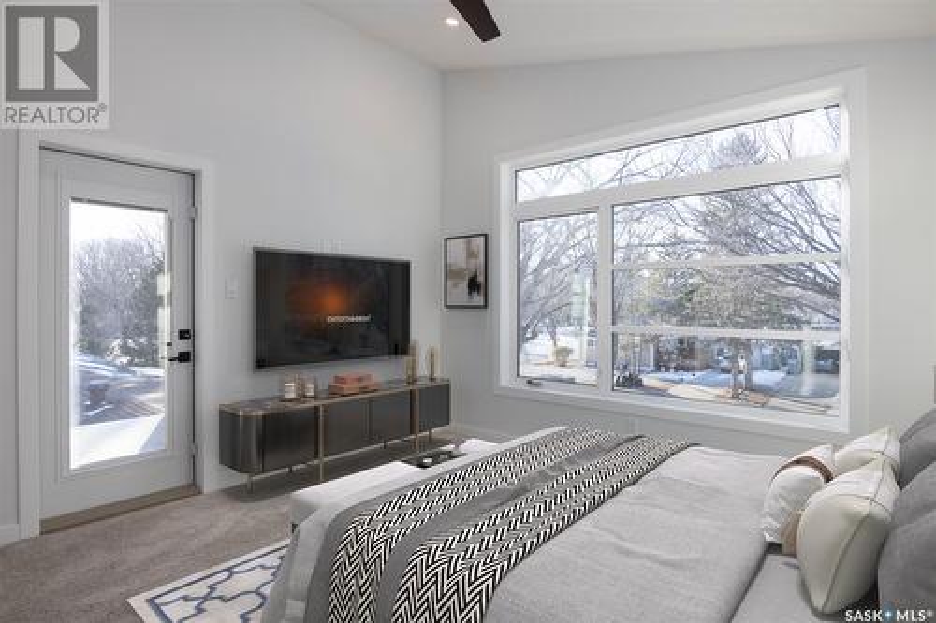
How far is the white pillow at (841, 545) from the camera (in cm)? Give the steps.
Edges: (879, 456), (834, 613)
Actual size ~ 34.2 cm
Size in the image = sqrt((879 - 834)**2 + (613 - 456)**2) = 163 px
Focal length ~ 510 px
Depth = focal length * actual size / size in the image = 510 * 34.2 / 163 = 107.0 cm
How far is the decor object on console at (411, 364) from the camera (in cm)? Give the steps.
Edges: (413, 340), (411, 383)
Actual size ~ 36.9 cm
Size in the image = sqrt((413 - 411)**2 + (383 - 340)**2) = 43 px
Depth = focal length * actual size / size in the image = 510 * 36.9 / 43 = 437.7 cm
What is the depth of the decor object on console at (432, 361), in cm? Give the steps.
Edges: (432, 346), (432, 381)
Actual size ~ 30.9 cm
Size in the image = 381 - 346 = 35 px
Depth = focal length * actual size / size in the image = 510 * 30.9 / 35 = 450.3 cm
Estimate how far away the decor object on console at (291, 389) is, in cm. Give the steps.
Edges: (290, 374), (290, 401)
Actual size ~ 17.8 cm
Size in the image = 401 - 374 = 27 px
Depth = focal length * actual size / size in the image = 510 * 17.8 / 27 = 336.2 cm
